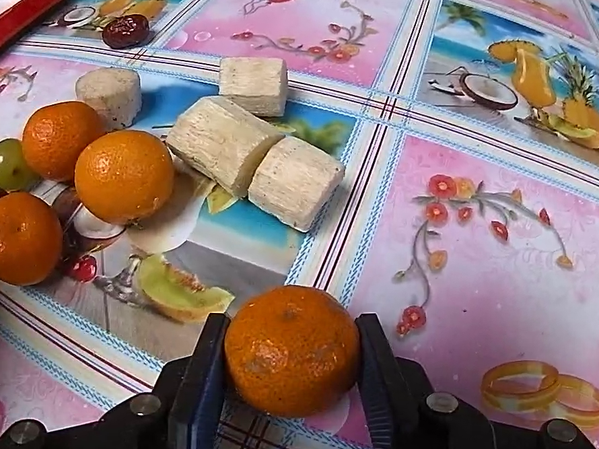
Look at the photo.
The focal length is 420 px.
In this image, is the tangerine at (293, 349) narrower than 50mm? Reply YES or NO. YES.
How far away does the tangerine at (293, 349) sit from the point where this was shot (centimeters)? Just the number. 9.7
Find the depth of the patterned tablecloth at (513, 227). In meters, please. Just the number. 0.148
